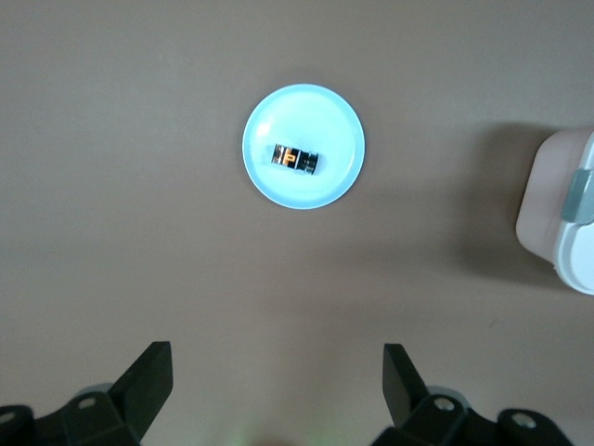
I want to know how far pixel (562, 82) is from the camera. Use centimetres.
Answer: 54.6
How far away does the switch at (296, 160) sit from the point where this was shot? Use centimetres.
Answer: 52.8
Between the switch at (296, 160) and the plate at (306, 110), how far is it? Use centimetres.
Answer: 8.2
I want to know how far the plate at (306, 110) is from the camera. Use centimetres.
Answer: 54.4
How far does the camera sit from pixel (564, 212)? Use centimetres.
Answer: 44.0
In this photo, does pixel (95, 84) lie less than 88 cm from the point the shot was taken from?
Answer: Yes.
